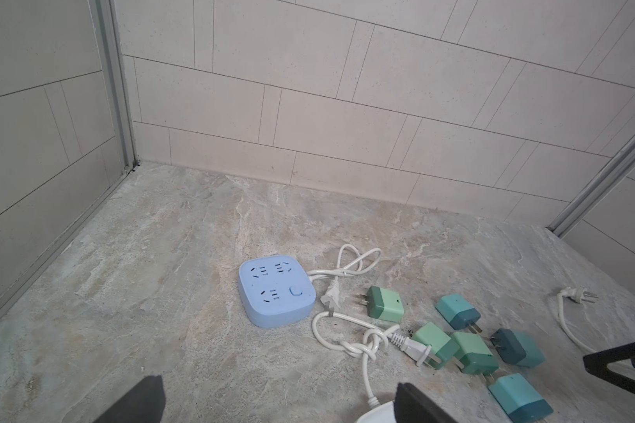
To tap the teal cube plug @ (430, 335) on the edge farthest from the gripper, which edge should the gripper aim for, left or right as seen by the camera?
right

Which of the gripper's sides, left or right, faces the teal cube plug from the wrist camera's view?
right

